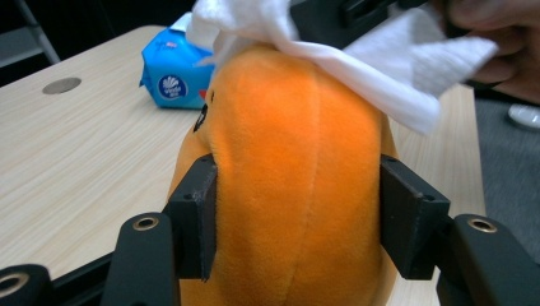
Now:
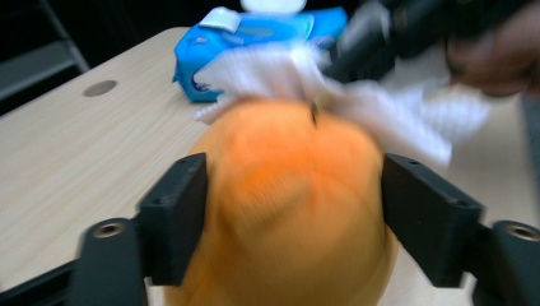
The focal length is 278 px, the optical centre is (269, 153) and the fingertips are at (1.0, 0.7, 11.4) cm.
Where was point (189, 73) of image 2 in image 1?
[157, 78]
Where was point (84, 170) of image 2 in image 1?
[34, 176]
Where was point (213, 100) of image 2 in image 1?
[182, 107]
